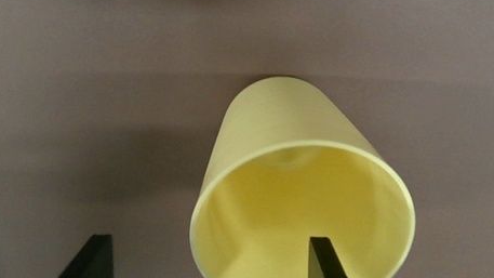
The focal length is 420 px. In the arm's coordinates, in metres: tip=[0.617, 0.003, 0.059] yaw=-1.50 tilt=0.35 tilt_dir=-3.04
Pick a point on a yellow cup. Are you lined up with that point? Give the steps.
Yellow cup: at (293, 173)
Going straight down, the gripper lands at: (211, 250)
Error right in the image ≈ 0.040 m
Error up in the image ≈ -0.007 m (measured in the arm's xy plane; from this camera angle, the point appears above the landing spot)
Image right, in the arm's axes = (cos(yaw), sin(yaw)) = (cos(-1.50), sin(-1.50)) = (0.071, -0.997)
Image up, in the arm's axes = (-sin(yaw), cos(yaw)) = (0.997, 0.071)
Move = error right * image right + error up * image up = 0.040 * (0.071, -0.997) + (-0.007) * (0.997, 0.071) = (-0.004, -0.040) m
New position = tip + move = (0.617, 0.003) + (-0.004, -0.040) = (0.613, -0.037) m
Distance to move = sqrt((-0.004)^2 + (-0.040)^2) = 0.040 m
Lined up (within 0.02 m)? 0.040 >= 0.02, so no
